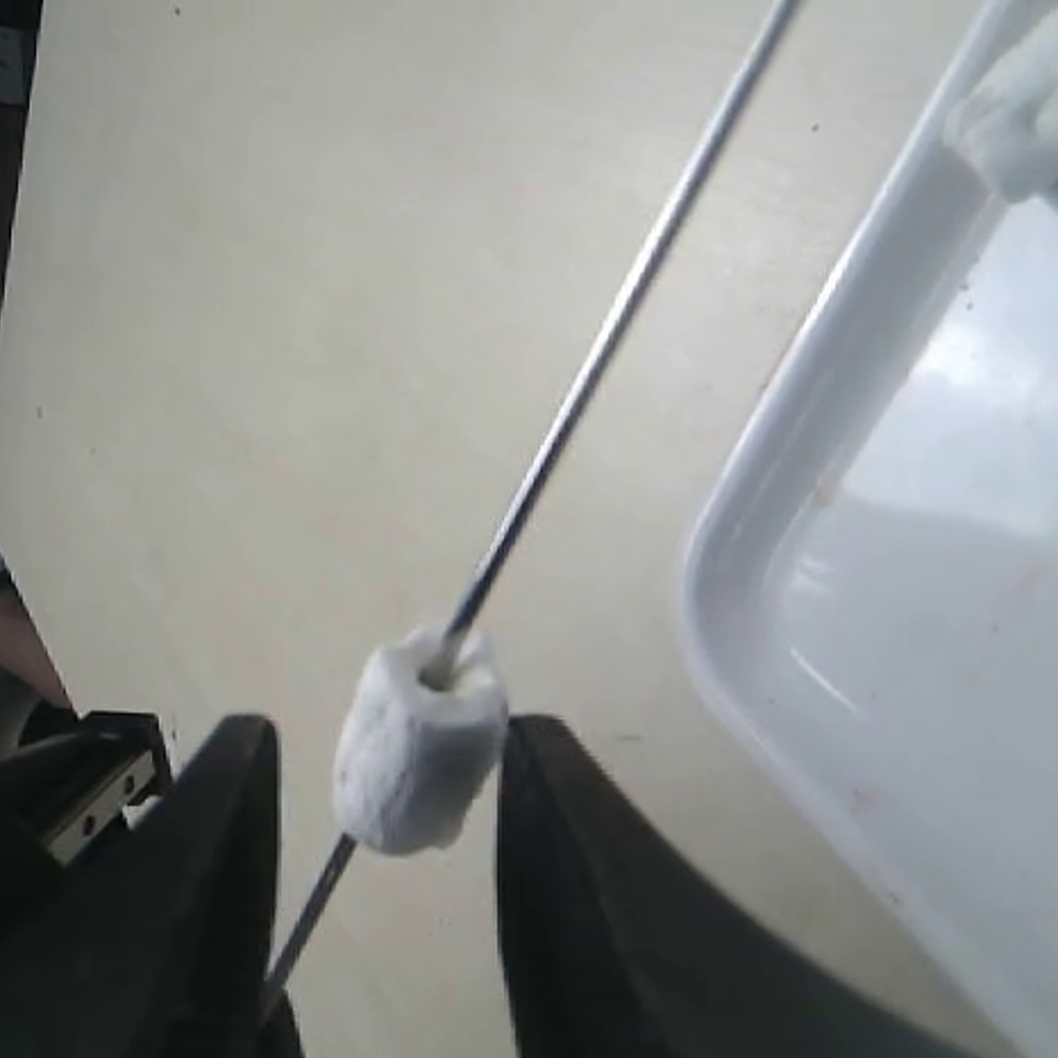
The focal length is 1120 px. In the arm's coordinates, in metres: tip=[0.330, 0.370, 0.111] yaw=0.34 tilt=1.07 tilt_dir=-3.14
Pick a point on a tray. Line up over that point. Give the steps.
Tray: pixel (907, 580)
Going straight down, the gripper lands at: (1026, 685)
Error right in the picture: about -0.021 m
Error up in the picture: about 0.015 m
Picture right, in the arm's axes = (cos(yaw), sin(yaw)) = (cos(0.34), sin(0.34)) = (0.943, 0.333)
Picture up, in the arm's axes = (-sin(yaw), cos(yaw)) = (-0.333, 0.943)
Move = error right * picture right + error up * picture up = -0.021 * (0.943, 0.333) + 0.015 * (-0.333, 0.943) = (-0.025, 0.007) m
New position = tip + move = (0.330, 0.370) + (-0.025, 0.007) = (0.305, 0.377) m
Length of the move = sqrt((-0.025)^2 + 0.007^2) = 0.026 m
Lined up to begin with (within 0.02 m)? 0.026 >= 0.02, so no
